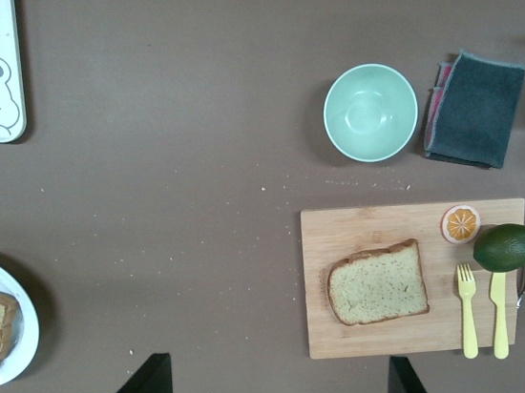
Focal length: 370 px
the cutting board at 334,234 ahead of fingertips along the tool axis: 37.9 centimetres
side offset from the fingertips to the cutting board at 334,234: Right 5.3 centimetres
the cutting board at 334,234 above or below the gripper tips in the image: Above
